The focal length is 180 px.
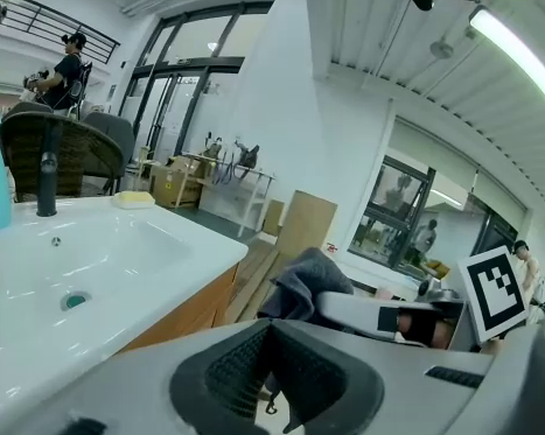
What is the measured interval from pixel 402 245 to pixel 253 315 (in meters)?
2.591

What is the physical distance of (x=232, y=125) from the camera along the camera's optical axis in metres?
2.552

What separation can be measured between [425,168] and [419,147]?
33.6 cm

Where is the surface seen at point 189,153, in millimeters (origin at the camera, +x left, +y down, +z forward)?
(1030, -821, 2048)

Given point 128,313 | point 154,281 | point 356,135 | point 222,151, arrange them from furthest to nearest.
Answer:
point 356,135 > point 222,151 > point 154,281 > point 128,313

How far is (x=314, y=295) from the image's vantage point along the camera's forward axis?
159 millimetres

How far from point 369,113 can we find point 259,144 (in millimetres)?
1630

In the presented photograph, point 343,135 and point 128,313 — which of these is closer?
point 128,313

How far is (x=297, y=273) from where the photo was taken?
162 millimetres

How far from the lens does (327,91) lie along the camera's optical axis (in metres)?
2.231

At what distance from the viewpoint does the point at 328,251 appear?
6.540 feet

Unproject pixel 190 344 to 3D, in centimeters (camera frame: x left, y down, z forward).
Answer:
(4.1, 6.3, 7.0)

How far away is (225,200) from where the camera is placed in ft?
8.255

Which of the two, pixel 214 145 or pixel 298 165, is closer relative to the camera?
pixel 214 145

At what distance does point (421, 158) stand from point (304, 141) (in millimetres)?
1876

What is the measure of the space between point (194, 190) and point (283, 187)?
1289 mm

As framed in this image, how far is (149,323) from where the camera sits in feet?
0.497

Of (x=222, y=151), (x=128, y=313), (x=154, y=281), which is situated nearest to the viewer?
(x=128, y=313)

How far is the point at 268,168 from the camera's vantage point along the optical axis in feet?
8.204

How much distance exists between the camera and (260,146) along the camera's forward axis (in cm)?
249.6

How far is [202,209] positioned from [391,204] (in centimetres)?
291.5

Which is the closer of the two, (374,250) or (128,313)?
(128,313)

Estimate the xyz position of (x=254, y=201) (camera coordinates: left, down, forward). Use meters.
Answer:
(0.202, -0.191, 2.035)
